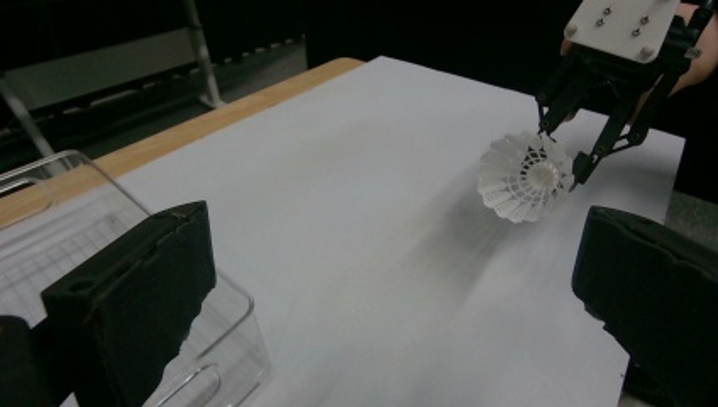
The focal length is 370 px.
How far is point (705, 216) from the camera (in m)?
1.240
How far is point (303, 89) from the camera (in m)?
0.645
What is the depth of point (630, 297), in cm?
7.2
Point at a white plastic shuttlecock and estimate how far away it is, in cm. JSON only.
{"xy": [527, 165], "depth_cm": 28.5}
